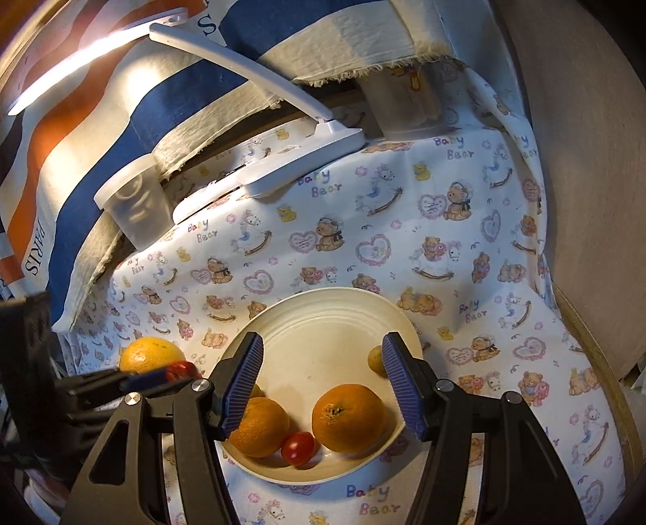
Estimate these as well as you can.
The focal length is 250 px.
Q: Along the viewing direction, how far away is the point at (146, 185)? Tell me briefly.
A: Estimated at 24.2 cm.
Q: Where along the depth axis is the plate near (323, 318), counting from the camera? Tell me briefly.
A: The depth is 25.4 cm.
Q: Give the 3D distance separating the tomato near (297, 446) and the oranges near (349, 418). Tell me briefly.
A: I'd say 4.8 cm.
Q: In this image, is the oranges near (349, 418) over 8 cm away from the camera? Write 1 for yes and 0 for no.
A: 1
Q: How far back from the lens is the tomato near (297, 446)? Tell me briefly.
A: 14.1 cm, roughly.
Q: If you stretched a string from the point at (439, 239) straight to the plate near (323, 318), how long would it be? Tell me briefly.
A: That's roughly 14.2 cm.
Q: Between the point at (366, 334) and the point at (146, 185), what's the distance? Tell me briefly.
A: Estimated: 31.3 cm.
